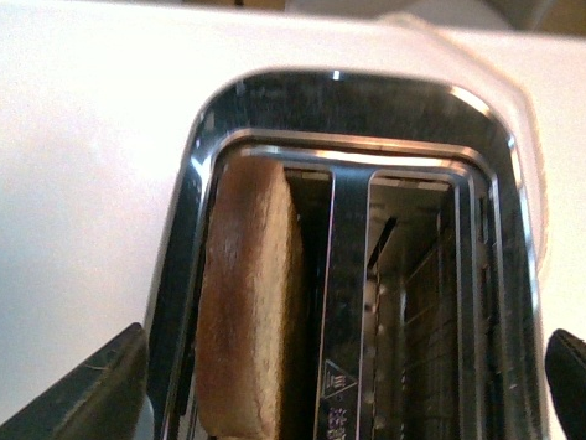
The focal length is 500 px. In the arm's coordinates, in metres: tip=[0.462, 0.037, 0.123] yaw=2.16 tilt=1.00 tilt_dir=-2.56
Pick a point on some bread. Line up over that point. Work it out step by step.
Bread: pixel (248, 363)
Going straight down, the gripper lands at: (319, 406)
Error right in the picture ≈ -0.024 m
Error up in the picture ≈ 0.006 m
Picture right, in the arm's axes = (cos(yaw), sin(yaw)) = (cos(2.16), sin(2.16)) = (-0.556, 0.831)
Picture up, in the arm's axes = (-sin(yaw), cos(yaw)) = (-0.831, -0.556)
Move = error right * picture right + error up * picture up = -0.024 * (-0.556, 0.831) + 0.006 * (-0.831, -0.556) = (0.008, -0.023) m
Target = tip + move = (0.462, 0.037) + (0.008, -0.023) = (0.470, 0.014) m
Distance to move = sqrt(0.008^2 + (-0.023)^2) = 0.024 m
Already lined up (within 0.02 m)? 0.024 >= 0.02, so no
